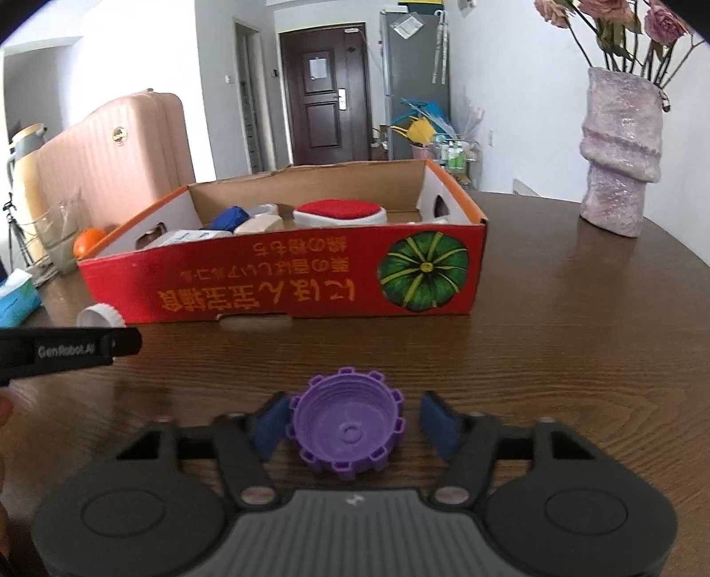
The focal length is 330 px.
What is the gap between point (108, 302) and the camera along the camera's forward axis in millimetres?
237

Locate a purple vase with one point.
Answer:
(621, 151)

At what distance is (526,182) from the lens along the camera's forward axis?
1132 millimetres

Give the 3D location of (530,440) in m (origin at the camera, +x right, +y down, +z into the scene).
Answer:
(0.048, 0.033, 0.079)

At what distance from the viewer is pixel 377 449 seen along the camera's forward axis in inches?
4.73

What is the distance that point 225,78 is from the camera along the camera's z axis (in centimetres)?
232.6

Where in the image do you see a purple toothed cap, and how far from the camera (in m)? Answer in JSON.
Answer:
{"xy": [347, 429], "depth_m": 0.136}

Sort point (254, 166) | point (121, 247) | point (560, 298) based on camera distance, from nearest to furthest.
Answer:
point (560, 298), point (121, 247), point (254, 166)

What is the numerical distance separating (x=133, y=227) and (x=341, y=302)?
254 mm

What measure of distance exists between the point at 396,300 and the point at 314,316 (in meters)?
0.060

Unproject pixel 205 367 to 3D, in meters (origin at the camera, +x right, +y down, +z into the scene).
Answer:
(-0.103, 0.032, 0.206)

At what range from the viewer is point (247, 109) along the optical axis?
2959mm

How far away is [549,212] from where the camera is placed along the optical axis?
1.395 ft

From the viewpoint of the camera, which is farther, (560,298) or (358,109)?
(358,109)

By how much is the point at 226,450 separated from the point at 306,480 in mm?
69

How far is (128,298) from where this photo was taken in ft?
0.762

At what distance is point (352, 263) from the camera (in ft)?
0.682

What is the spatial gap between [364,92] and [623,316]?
15.414 feet

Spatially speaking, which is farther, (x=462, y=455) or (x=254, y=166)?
(x=254, y=166)

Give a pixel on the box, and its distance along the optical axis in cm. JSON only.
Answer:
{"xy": [284, 284], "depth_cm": 22.0}
